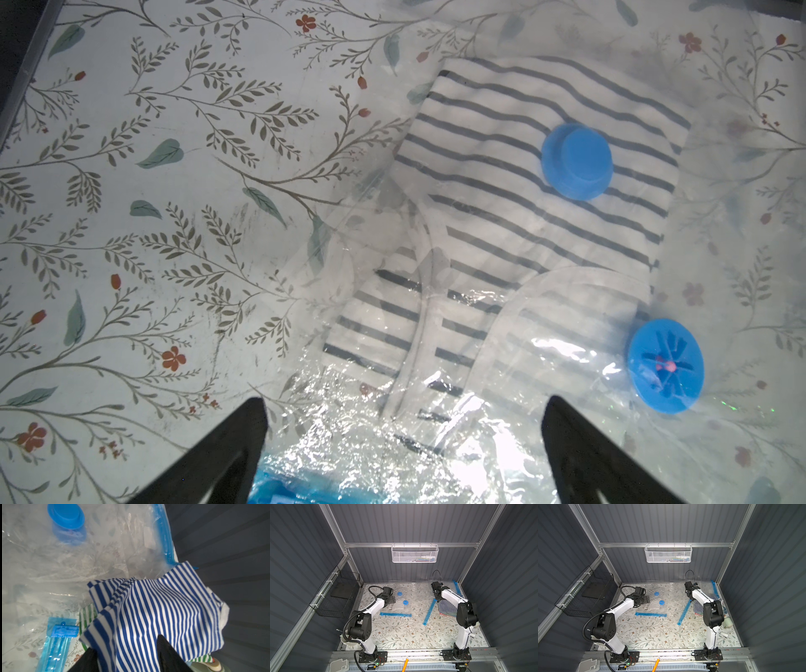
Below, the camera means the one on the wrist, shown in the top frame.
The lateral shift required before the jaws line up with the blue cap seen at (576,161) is 123 millimeters to the right.
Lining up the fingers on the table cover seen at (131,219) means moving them 191 millimeters to the left and 18 millimeters up.
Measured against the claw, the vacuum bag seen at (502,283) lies right.
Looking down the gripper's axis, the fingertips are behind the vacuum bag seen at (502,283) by 104 millimeters.
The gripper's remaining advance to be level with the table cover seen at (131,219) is 123 millimeters.
